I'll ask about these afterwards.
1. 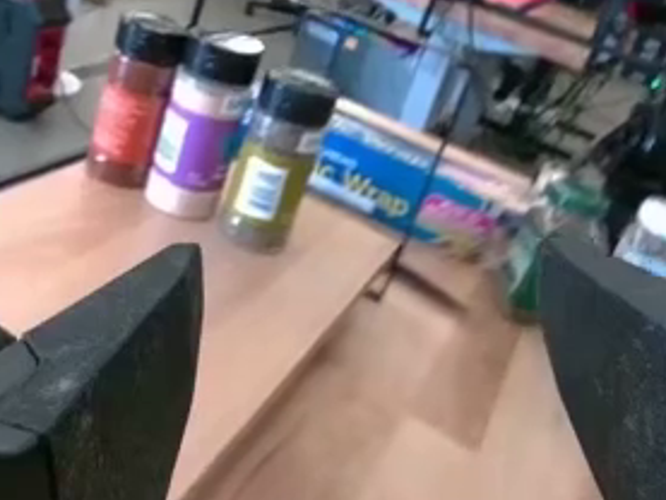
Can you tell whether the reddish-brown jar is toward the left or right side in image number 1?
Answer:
left
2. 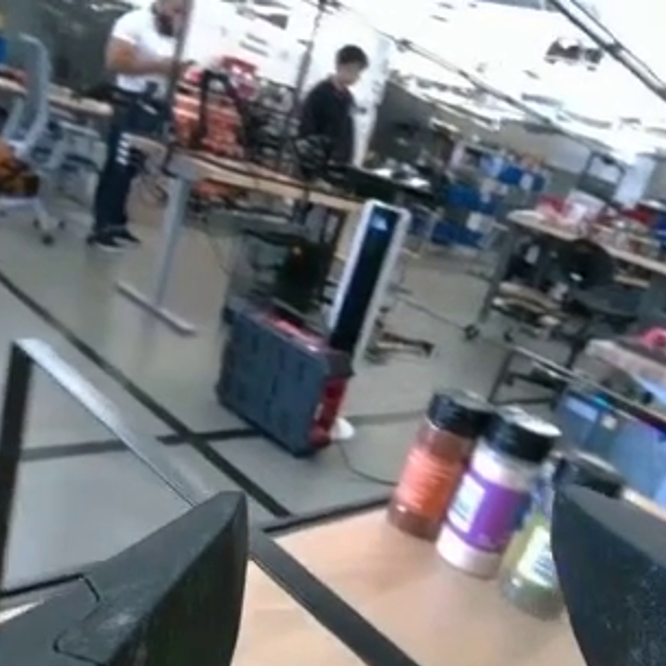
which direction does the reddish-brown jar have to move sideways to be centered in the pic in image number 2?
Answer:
left
